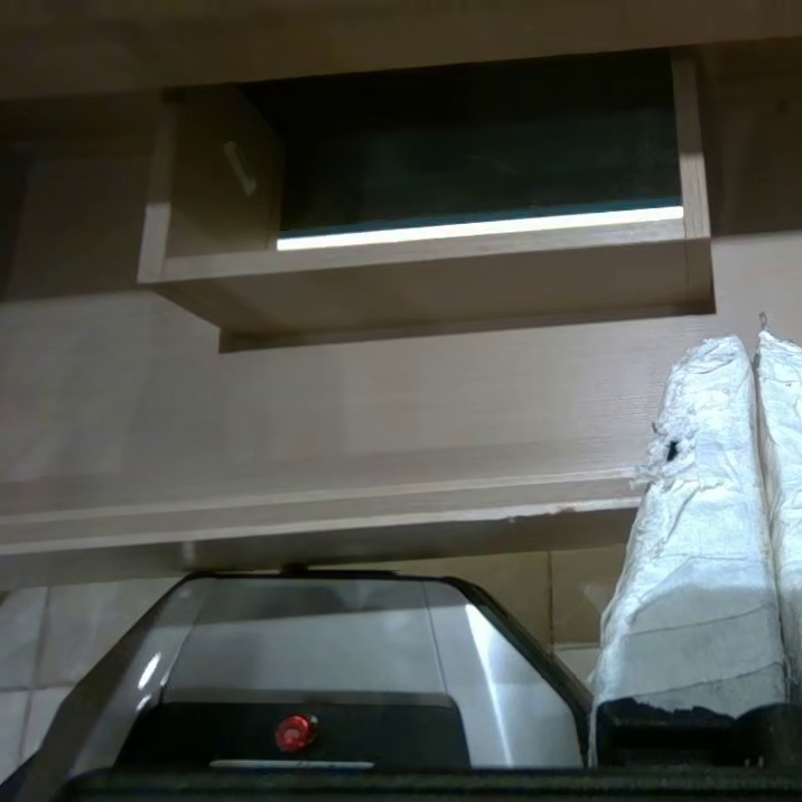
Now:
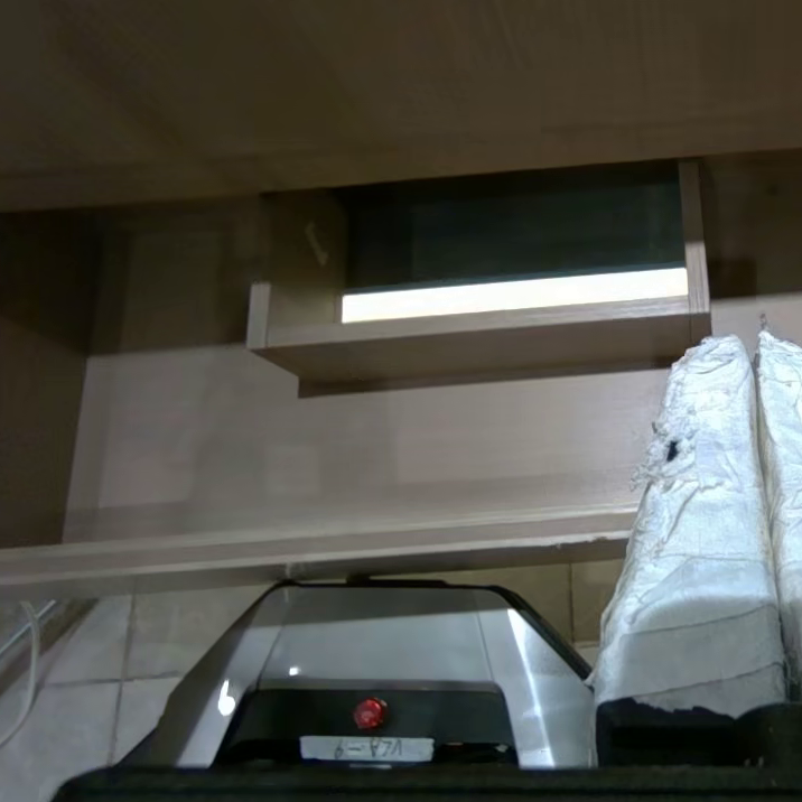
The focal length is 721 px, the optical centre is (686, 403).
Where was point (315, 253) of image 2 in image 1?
[238, 179]
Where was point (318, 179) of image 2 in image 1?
[224, 70]
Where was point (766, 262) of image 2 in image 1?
[775, 196]
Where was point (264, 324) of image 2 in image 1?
[161, 252]
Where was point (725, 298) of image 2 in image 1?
[728, 235]
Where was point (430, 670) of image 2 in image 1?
[371, 678]
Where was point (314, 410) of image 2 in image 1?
[240, 367]
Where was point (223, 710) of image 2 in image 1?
[118, 728]
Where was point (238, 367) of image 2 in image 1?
[151, 317]
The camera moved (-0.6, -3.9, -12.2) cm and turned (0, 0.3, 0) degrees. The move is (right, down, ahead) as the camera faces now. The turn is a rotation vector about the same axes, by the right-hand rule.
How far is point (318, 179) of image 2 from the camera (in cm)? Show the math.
Same point in image 1: (224, 70)
Lens distortion: small
Without the rotation = (224, 70) rotated by (0, -0.3, 0) degrees = (219, 69)
Parallax in y = 69 - 179 = -110 px
Pixels from centre = 69 - 403 = -334 px
Depth = (focal length * move down - pixels from centre * move ahead) / parallax = (721 * (-3.9) - (-334) * (-12.2)) / (-110) = (-2811.9 - 4074.8) / (-110) = -6886.7 / (-110) = 62.6 cm
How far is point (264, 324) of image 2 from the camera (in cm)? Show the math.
Same point in image 1: (161, 252)
Lens distortion: small
Without the rotation = (161, 252) rotated by (0, -0.3, 0) degrees = (155, 251)
Parallax in x = 155 - 264 = -109 px
Pixels from centre = 155 - 686 = -531 px
Depth = (focal length * move right - pixels from centre * move ahead) / parallax = (721 * (-0.6) - (-531) * (-12.2)) / (-109) = (-432.6 - 6478.2) / (-109) = -6910.8 / (-109) = 63.4 cm
